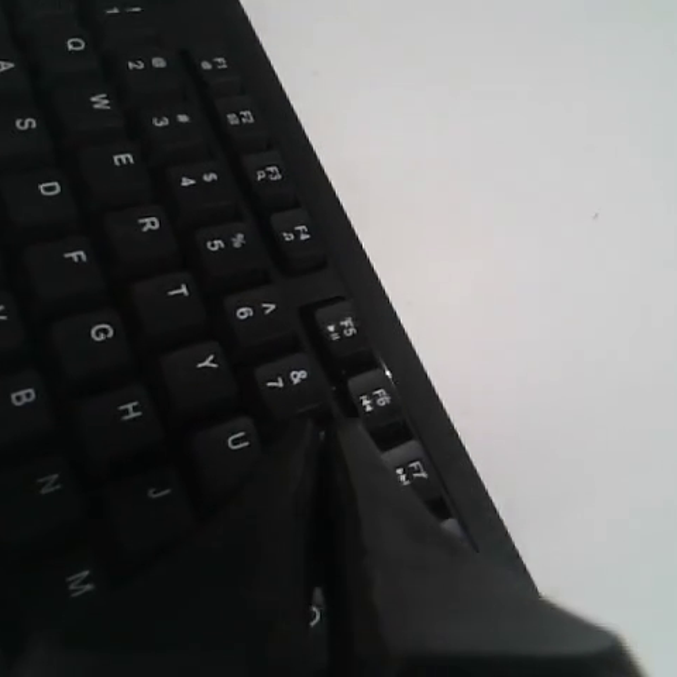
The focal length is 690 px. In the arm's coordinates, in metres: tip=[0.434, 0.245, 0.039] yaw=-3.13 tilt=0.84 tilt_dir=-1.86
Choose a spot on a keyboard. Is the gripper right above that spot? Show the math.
Keyboard: pixel (120, 281)
Going straight down, the gripper lands at: (238, 542)
Offset right in the picture ~ -0.037 m
Offset up in the picture ~ 0.054 m
Picture right, in the arm's axes = (cos(yaw), sin(yaw)) = (cos(-3.13), sin(-3.13)) = (-1.000, -0.012)
Picture up, in the arm's axes = (-sin(yaw), cos(yaw)) = (0.012, -1.000)
Move = offset right * picture right + offset up * picture up = -0.037 * (-1.000, -0.012) + 0.054 * (0.012, -1.000) = (0.038, -0.054) m
New position = tip + move = (0.434, 0.245) + (0.038, -0.054) = (0.472, 0.191) m
Length of the move = sqrt(0.038**2 + (-0.054)**2) = 0.066 m
Lined up (within 0.02 m)? 0.066 >= 0.02, so no
